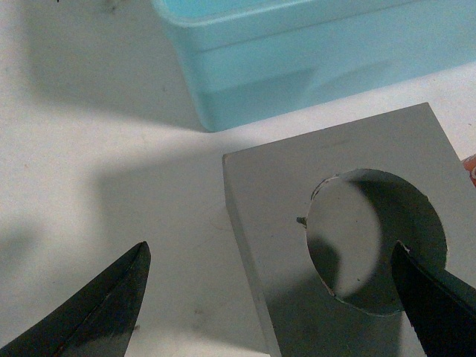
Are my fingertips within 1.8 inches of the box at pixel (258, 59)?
nope
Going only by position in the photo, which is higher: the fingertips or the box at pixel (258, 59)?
the box at pixel (258, 59)
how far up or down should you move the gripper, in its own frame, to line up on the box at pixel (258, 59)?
2.0 inches up
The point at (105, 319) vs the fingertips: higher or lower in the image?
lower
